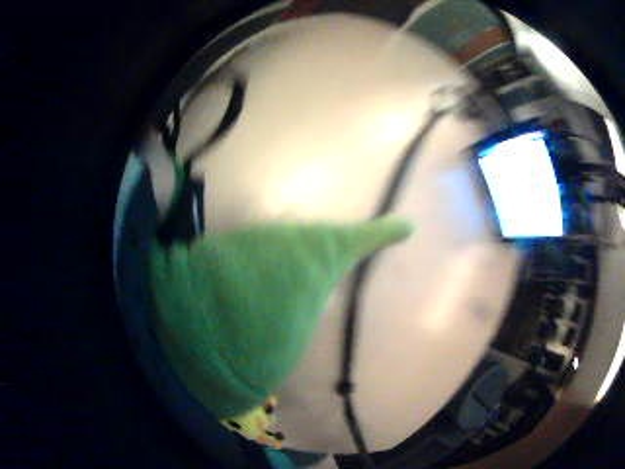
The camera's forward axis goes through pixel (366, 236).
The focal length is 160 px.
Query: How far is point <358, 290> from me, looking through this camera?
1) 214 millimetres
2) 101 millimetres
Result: 2) 101 millimetres
